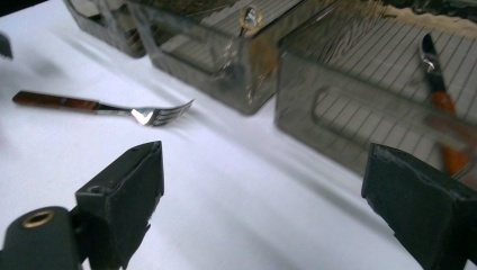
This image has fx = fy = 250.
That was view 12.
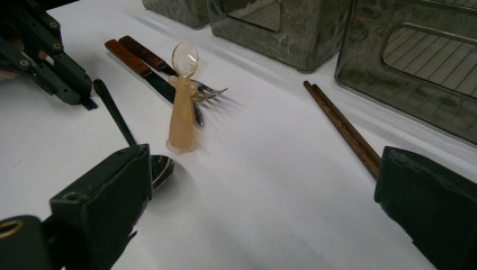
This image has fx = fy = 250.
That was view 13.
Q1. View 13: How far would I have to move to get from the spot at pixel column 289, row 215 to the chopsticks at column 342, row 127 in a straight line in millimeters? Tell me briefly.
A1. Best guess: 78 mm.

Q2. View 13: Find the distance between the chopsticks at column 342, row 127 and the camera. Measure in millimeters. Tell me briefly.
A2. Maybe 179 mm.

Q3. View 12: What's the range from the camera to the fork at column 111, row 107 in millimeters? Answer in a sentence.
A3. I'd say 238 mm.

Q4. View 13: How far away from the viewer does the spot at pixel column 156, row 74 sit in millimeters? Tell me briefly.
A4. Estimated at 252 mm.

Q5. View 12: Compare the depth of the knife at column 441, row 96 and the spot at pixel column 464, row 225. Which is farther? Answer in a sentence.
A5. The knife at column 441, row 96 is the farther one.

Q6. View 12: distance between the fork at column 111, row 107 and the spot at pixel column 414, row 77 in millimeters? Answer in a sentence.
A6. It comes to 297 mm.

